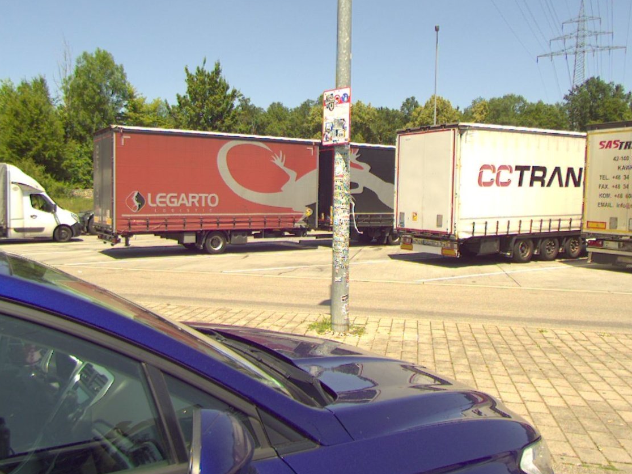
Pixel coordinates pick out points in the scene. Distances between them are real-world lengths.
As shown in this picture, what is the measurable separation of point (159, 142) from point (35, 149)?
2240cm

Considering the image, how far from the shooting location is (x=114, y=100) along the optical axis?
39.7 meters

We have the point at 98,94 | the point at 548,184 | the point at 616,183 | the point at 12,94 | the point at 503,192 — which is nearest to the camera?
the point at 616,183

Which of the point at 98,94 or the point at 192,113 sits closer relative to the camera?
the point at 98,94

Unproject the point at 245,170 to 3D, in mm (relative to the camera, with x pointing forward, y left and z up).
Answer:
(19416, 2506, 2229)

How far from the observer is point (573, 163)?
19.4 metres

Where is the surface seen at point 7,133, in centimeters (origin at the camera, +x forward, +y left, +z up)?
(3475, 2022, 649)

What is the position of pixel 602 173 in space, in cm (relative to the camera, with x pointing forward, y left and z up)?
(1660, -808, 175)

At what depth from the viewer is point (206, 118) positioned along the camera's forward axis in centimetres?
4534

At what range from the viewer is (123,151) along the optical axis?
1690 centimetres

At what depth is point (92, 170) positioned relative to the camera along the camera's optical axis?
61.0 ft

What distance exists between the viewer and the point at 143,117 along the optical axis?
40.8m

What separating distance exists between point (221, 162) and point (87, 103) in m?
29.9

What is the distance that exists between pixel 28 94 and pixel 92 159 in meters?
22.1

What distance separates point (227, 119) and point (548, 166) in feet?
96.7

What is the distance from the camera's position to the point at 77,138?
4586 centimetres

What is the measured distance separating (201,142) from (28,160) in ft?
60.5

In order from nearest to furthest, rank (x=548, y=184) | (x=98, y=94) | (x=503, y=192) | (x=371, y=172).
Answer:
(x=503, y=192) → (x=548, y=184) → (x=371, y=172) → (x=98, y=94)

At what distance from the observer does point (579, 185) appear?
1671cm

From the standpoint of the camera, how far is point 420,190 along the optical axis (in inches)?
677

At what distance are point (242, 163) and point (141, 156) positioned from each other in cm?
360

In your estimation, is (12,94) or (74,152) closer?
(12,94)
